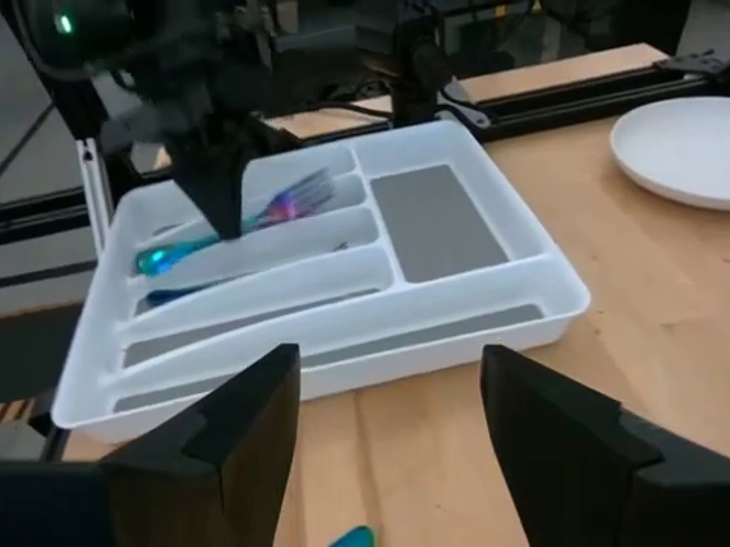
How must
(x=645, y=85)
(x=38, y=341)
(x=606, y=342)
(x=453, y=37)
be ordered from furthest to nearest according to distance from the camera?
(x=453, y=37) → (x=38, y=341) → (x=645, y=85) → (x=606, y=342)

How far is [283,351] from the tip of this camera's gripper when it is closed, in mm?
25

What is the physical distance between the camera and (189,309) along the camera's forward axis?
423 millimetres

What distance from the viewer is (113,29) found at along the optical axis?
1.084 feet

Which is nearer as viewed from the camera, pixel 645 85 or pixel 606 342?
pixel 606 342

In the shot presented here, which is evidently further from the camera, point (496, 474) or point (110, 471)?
point (496, 474)

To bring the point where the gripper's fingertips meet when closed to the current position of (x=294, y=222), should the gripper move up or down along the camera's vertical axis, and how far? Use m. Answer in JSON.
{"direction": "up", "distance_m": 0.067}

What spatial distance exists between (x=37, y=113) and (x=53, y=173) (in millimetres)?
1076

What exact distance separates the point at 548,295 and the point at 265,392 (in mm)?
342

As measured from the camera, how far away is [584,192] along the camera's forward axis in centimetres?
50.7

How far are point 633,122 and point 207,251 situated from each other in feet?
1.539

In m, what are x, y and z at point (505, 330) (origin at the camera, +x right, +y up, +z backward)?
(0.099, -0.040, -0.350)

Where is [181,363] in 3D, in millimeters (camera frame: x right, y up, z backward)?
(-144, -71, -379)

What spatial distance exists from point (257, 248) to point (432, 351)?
0.651 ft

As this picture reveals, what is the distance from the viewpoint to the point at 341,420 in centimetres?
35.4

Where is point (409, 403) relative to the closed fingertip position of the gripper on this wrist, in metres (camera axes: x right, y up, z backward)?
(0.026, -0.075, -0.248)

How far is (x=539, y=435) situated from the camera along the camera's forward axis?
8.1cm

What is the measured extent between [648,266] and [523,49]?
2.182 meters

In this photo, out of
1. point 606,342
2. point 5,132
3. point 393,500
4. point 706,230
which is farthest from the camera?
point 5,132

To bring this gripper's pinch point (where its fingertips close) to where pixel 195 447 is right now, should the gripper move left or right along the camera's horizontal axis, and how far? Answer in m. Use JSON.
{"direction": "left", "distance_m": 0.027}

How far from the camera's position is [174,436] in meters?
0.062

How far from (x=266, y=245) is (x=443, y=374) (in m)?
0.202

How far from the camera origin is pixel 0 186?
253.3 cm

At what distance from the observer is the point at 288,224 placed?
1.521 ft

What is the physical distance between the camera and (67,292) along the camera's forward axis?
6.093 ft

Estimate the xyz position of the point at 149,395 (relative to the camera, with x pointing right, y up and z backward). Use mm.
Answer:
(-172, -98, -384)

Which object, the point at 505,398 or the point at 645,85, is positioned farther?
the point at 645,85
